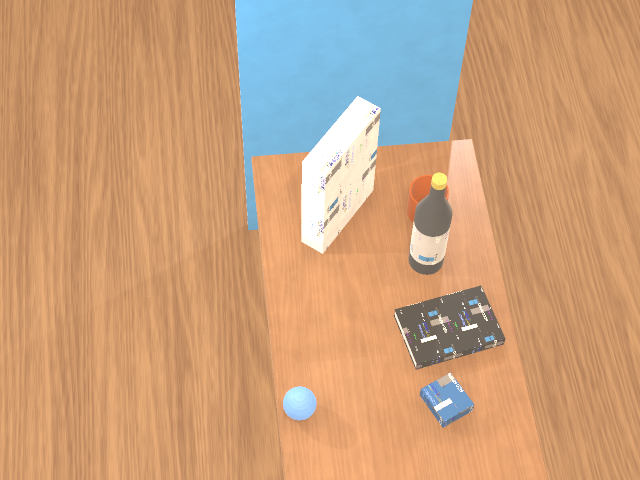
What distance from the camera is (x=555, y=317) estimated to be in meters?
3.330

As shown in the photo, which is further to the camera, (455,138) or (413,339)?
(455,138)

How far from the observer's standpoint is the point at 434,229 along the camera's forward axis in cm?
251.7

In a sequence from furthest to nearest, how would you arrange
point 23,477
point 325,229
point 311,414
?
1. point 23,477
2. point 325,229
3. point 311,414

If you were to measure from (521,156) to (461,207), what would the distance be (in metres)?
0.916

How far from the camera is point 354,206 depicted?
2719 millimetres

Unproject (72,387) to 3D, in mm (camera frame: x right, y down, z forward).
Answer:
(-637, 380, 3194)

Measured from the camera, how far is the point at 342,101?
3.031m

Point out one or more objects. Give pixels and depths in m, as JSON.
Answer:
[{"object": "book", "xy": [449, 327], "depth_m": 2.568}, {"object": "ball", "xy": [299, 403], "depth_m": 2.428}]

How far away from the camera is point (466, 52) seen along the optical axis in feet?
12.575

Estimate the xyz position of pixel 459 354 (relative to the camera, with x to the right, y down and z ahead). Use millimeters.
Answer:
(286, 235, 2548)

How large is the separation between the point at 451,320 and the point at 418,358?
11.5 cm

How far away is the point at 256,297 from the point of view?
131.81 inches

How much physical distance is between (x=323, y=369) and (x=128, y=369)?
85.4 cm

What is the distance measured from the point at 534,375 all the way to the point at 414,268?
73.3 centimetres

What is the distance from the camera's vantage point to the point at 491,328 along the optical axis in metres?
2.569

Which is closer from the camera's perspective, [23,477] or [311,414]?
[311,414]

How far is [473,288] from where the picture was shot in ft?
8.595
